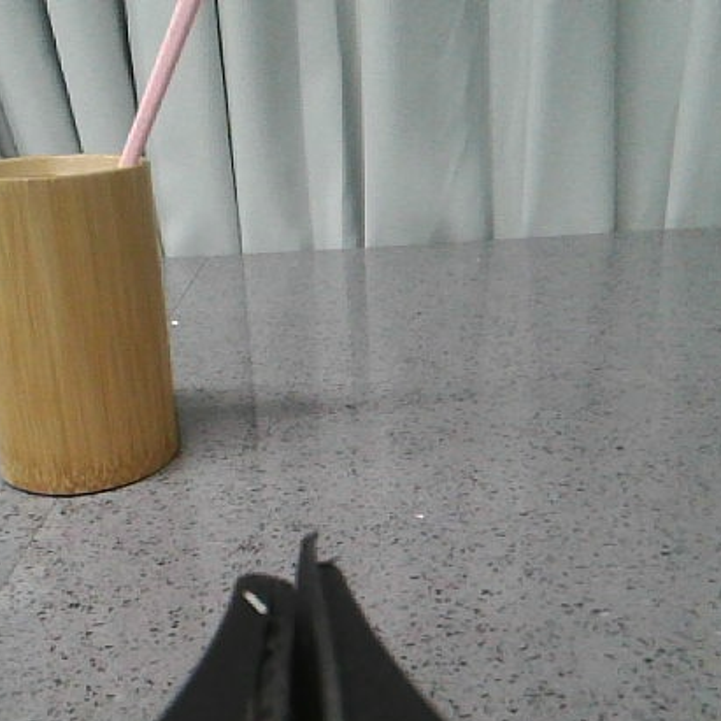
Do you have the holder in sight? Reply YES or NO.
YES.

